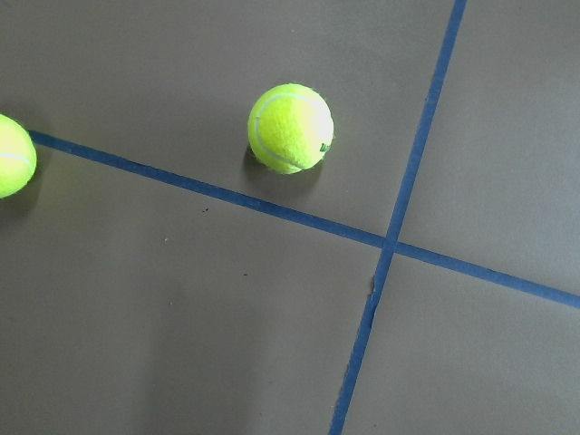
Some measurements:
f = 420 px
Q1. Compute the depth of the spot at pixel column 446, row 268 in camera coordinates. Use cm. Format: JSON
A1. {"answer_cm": 35.6}

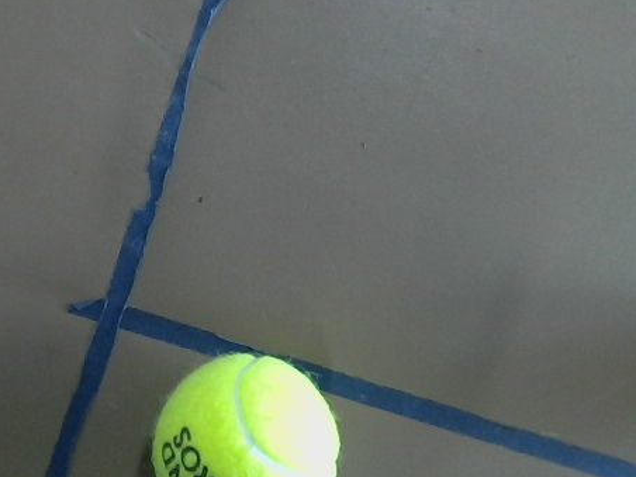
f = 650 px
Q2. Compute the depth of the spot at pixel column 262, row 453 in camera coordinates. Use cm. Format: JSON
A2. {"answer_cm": 21.6}

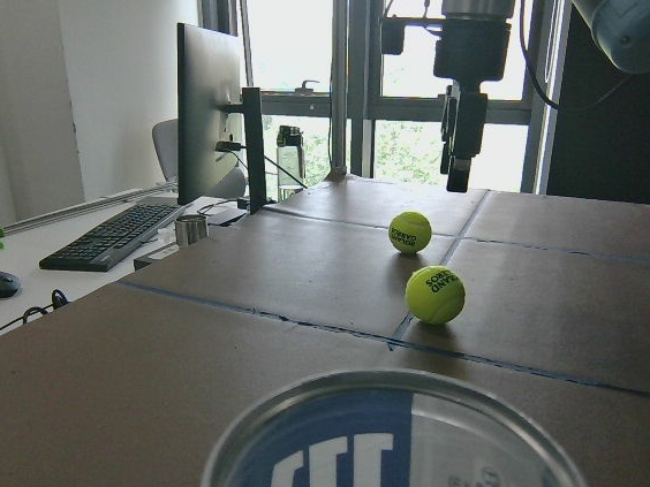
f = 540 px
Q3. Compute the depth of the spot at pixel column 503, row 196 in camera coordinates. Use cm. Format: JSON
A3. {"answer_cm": 122.0}

